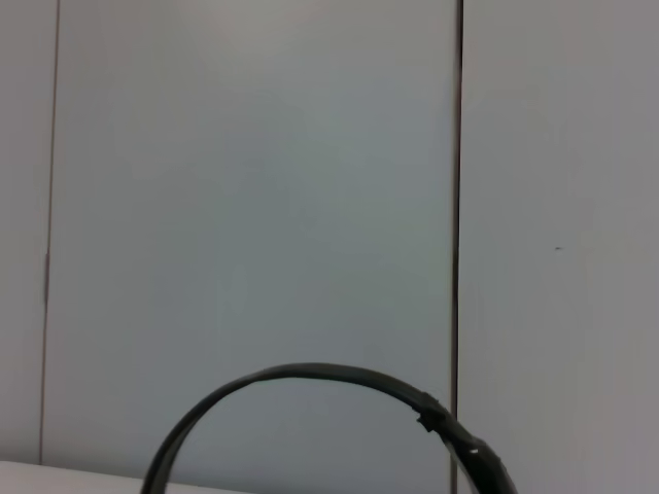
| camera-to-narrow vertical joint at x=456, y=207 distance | 497 millimeters. |
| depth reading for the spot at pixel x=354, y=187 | 524 millimeters. |
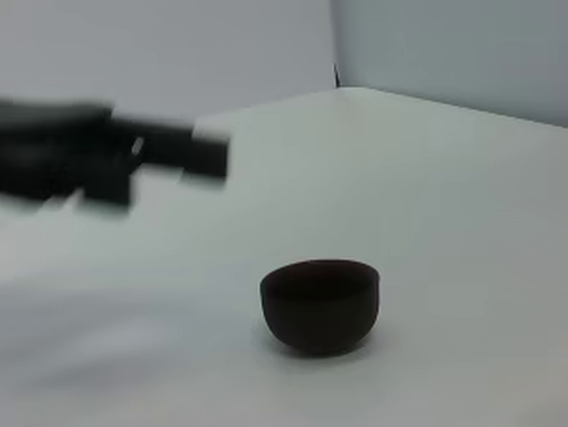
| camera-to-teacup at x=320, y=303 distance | 459 millimeters. |
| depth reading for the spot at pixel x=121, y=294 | 570 millimeters. |
